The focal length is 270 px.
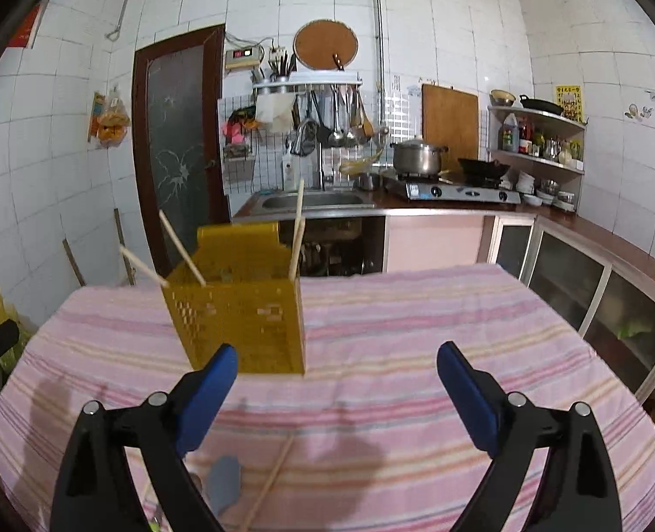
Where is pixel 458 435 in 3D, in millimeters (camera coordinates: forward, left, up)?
(204, -130, -171)

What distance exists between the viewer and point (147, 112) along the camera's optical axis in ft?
3.918

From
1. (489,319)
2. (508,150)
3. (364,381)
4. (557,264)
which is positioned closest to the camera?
(364,381)

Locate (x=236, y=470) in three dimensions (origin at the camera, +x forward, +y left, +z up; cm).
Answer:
(17.8, 8.4, -18.4)

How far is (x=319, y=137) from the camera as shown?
128.0cm

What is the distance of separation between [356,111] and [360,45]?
0.464 metres

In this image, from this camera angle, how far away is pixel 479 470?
161mm

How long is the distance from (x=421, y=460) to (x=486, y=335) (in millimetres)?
219

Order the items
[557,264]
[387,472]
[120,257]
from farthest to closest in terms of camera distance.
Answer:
1. [120,257]
2. [557,264]
3. [387,472]

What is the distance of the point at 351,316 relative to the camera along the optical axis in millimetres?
398

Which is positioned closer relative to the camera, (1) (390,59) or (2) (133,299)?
(2) (133,299)

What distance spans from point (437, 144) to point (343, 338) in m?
1.534

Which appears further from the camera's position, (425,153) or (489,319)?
(425,153)

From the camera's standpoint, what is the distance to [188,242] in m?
1.613

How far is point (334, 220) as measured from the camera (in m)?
1.116

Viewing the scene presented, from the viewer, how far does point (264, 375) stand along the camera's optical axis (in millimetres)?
301

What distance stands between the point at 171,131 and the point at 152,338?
1496mm

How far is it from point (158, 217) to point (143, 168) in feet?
1.152

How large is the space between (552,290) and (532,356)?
4.048ft

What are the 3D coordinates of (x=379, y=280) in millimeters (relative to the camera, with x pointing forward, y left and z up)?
(485, -95, -27)

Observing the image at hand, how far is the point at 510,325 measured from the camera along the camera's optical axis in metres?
0.340

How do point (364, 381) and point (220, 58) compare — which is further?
point (220, 58)

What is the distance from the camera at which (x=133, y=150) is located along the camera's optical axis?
1274 mm
